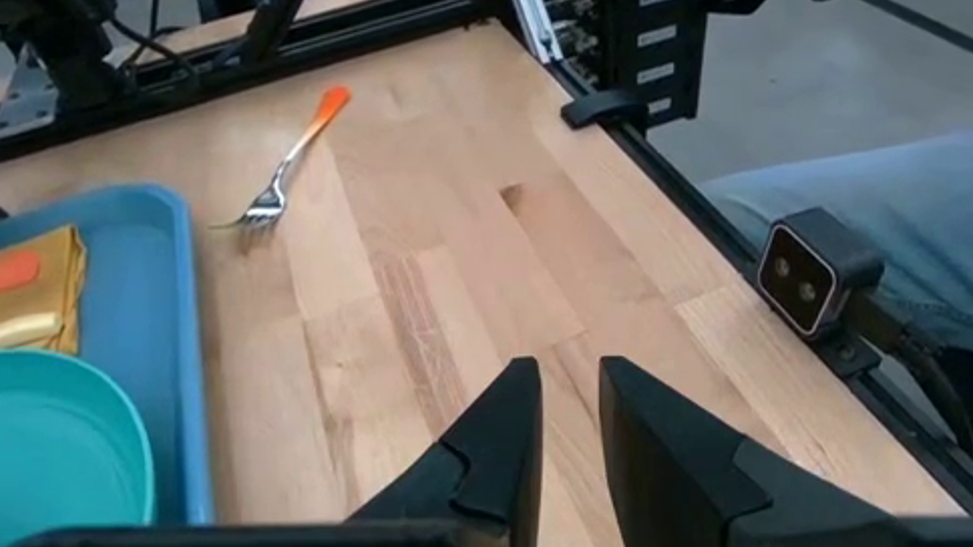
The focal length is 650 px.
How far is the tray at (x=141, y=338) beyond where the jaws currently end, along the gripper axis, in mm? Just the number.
240
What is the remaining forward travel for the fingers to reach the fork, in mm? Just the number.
322
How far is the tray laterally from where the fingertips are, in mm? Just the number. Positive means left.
+220
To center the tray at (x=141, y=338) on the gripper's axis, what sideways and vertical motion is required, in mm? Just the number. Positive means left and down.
[+220, +113]
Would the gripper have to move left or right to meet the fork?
left
